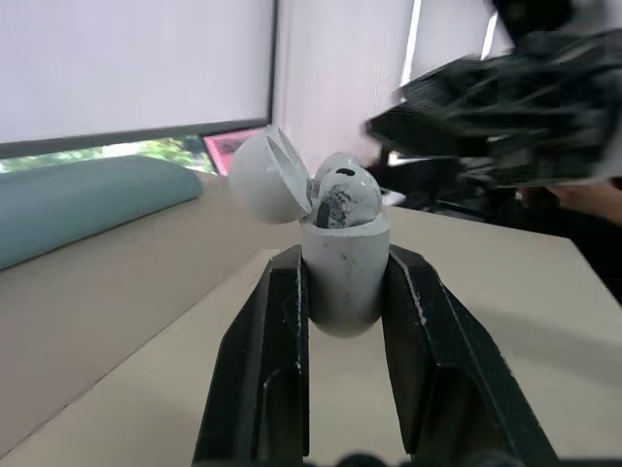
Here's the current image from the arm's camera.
How far back from the lens is the earbud @ (348, 198)? 8.0 cm
What gripper opening do I need for the earbud @ (348, 198)? 1.3 cm
